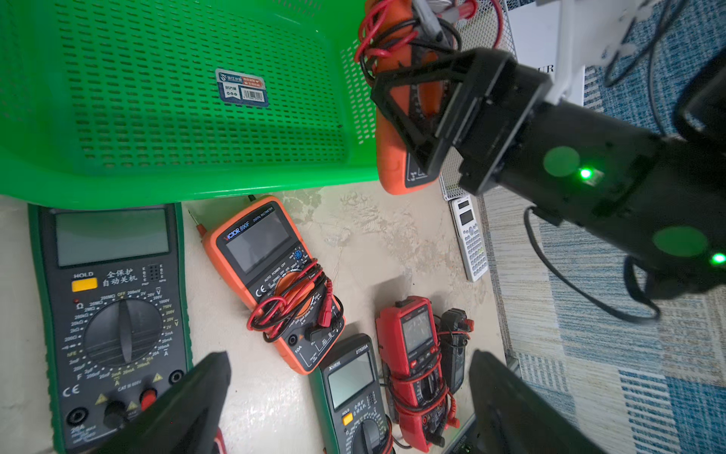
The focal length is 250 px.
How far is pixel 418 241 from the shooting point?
455mm

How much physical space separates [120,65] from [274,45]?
162mm

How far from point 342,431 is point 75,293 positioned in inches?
10.55

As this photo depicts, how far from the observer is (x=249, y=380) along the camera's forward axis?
25.5cm

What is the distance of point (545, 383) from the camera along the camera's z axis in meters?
0.60

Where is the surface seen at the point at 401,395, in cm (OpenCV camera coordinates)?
(6.6, 21.5, 33.0)

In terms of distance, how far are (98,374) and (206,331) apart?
0.07 meters

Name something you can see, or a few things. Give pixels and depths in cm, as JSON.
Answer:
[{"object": "sticker", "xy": [242, 87], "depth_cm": 28.4}]

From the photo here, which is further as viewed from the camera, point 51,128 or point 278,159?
point 278,159

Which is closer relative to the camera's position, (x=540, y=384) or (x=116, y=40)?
(x=116, y=40)

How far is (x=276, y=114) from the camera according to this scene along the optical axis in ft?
1.00

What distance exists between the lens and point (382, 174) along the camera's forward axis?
201 mm

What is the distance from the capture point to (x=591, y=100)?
497 mm

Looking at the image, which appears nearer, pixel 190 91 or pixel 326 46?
pixel 190 91

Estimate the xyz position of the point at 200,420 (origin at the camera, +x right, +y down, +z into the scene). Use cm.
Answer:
(-4.8, 6.0, 8.1)

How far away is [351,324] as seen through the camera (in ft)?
1.12

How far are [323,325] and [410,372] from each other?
5.78 inches

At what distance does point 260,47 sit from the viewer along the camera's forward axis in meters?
0.30
